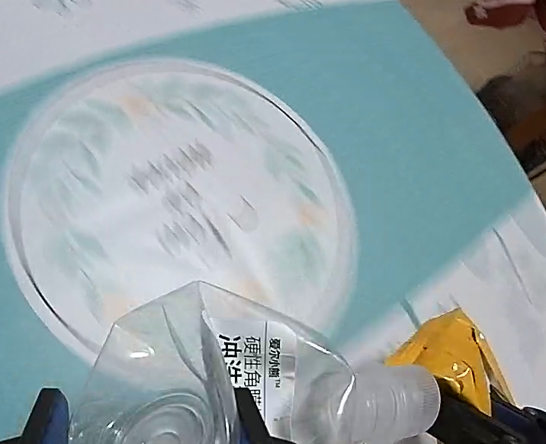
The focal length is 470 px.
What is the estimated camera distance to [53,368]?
194 mm

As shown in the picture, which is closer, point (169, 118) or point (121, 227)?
point (121, 227)

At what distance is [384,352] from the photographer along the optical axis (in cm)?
26.9

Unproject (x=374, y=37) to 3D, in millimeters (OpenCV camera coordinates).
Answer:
(97, -162, 390)

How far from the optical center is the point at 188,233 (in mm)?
247

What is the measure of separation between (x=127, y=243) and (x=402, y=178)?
0.199m

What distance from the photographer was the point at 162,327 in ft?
0.441

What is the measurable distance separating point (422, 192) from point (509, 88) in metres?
1.223

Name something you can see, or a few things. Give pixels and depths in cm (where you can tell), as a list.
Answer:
- crushed clear plastic bottle (216, 402)
- round printed medallion (178, 196): 25.4 cm

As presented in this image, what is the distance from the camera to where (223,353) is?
135 mm

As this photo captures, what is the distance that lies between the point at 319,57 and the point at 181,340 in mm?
275

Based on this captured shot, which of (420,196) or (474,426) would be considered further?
(420,196)

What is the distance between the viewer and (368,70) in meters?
0.364

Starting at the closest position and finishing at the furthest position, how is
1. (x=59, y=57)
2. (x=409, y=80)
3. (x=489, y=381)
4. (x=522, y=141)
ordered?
(x=489, y=381) → (x=59, y=57) → (x=409, y=80) → (x=522, y=141)

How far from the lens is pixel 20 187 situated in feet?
0.723

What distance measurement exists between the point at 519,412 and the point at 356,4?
1.182 feet

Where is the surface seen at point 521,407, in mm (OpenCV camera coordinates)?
(201, 127, 304)

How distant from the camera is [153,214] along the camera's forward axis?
0.799 feet
